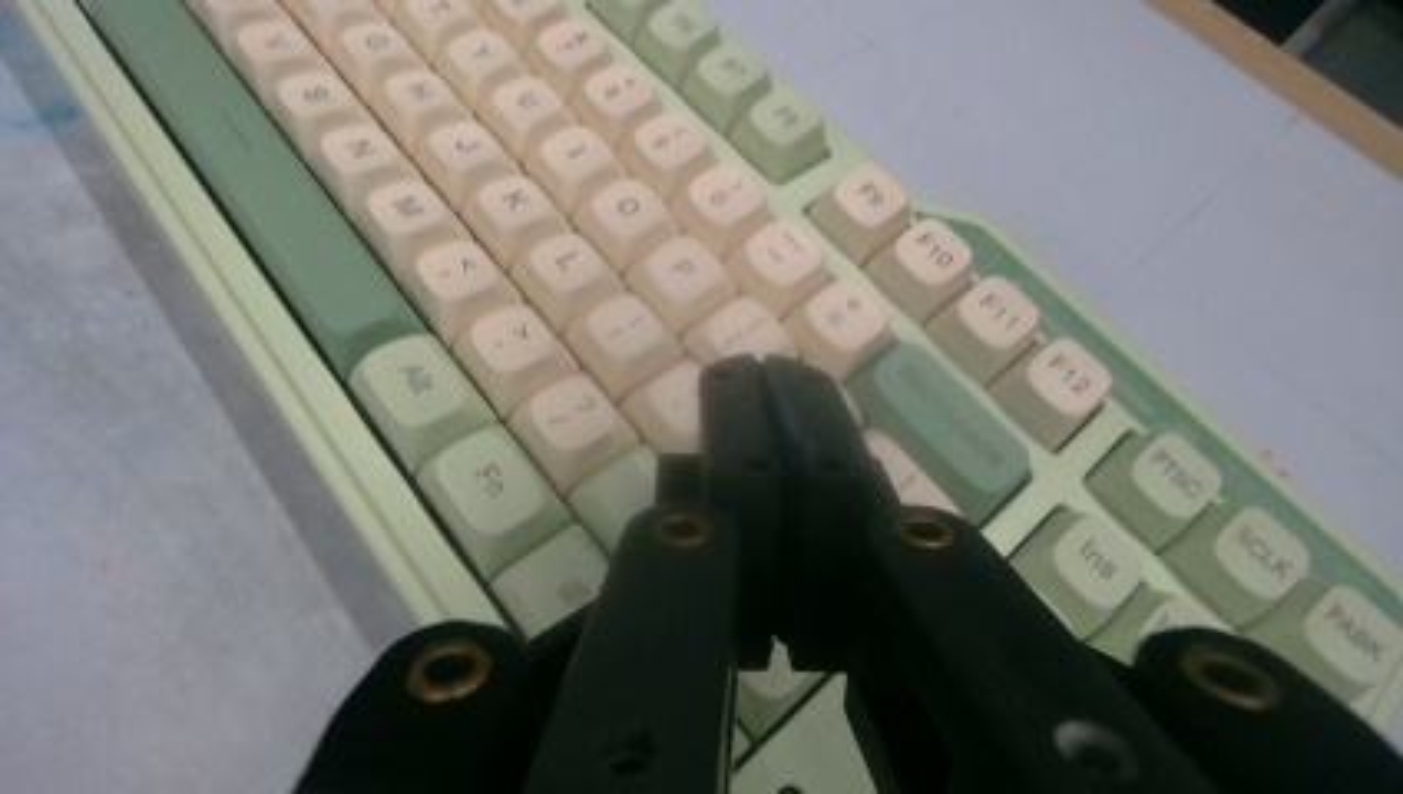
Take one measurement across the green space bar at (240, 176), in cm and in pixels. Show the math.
Physical span: about 1.8 cm
Edge pixels: (215, 195), (287, 142)
Apparent span = sqrt((287 - 215)^2 + (195 - 142)^2) = 89 px
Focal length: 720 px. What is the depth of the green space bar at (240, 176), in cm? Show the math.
Depth = focal length * physical span / apparent span = 720 * 1.8 / 89 = 14.6 cm
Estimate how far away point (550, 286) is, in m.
0.141
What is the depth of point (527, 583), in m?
0.113
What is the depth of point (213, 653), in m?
0.124
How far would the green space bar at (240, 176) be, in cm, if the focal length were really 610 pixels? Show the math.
Depth = focal length * physical span / apparent span = 610 * 1.8 / 89 = 12.3 cm
